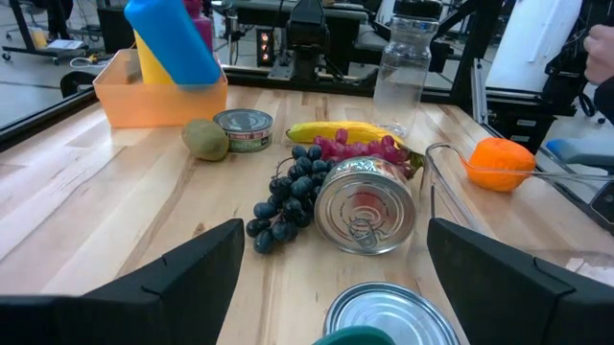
Teleop here, how wide is the orange so I can set the jaws?
A. 23 mm
B. 14 mm
C. 41 mm
D. 70 mm
Answer:
D. 70 mm
Find the real distance, not the image one, between the kiwi at (205, 141) and the flat tin at (243, 129).
A. 55 mm
B. 110 mm
Answer:
A. 55 mm
Set the gripper width for the flat tin: how wide is it?
A. 528 mm
B. 129 mm
C. 261 mm
D. 64 mm
Answer:
D. 64 mm
Hey, how wide's the kiwi?
A. 109 mm
B. 57 mm
C. 210 mm
Answer:
B. 57 mm
I need the actual distance from the orange at (500, 164) to the banana at (333, 128), not the on-screen one.
A. 223 mm
B. 460 mm
C. 108 mm
Answer:
A. 223 mm
